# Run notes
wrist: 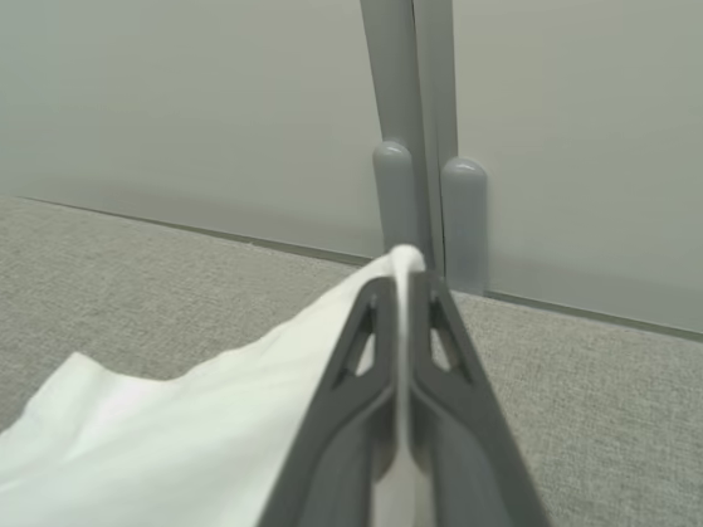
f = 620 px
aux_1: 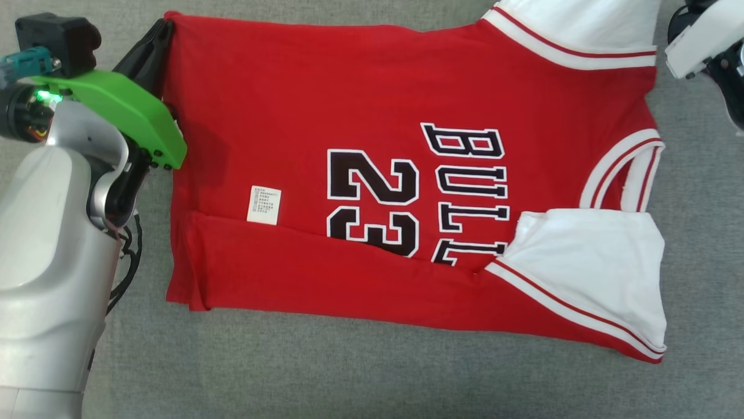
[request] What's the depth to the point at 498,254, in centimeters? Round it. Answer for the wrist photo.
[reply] 57 cm
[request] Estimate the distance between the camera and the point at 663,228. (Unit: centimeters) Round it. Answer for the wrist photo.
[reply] 48 cm
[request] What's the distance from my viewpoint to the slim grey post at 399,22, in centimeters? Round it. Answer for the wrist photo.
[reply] 45 cm
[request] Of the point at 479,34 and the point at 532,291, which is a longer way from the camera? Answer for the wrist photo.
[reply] the point at 532,291
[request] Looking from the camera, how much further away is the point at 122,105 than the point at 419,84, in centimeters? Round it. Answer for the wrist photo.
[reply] 16 cm
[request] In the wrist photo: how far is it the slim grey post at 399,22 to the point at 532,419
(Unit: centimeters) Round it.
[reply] 33 cm
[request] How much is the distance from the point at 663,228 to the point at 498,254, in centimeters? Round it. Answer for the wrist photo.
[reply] 15 cm
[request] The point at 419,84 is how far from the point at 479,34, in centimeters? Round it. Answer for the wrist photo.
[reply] 7 cm
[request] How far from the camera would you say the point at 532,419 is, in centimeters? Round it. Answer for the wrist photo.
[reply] 22 cm
